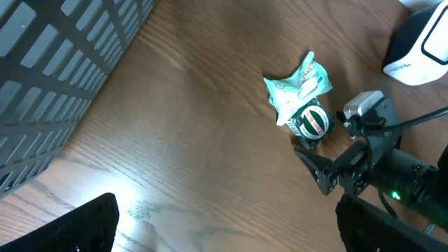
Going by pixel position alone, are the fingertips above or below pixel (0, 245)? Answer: above
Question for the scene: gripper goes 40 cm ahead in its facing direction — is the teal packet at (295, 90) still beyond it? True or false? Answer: false
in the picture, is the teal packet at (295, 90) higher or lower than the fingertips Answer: higher
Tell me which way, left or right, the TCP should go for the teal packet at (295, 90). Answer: right
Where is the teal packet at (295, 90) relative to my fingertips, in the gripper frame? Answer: 10.7 cm right / 3.3 cm down / 27.1 cm forward
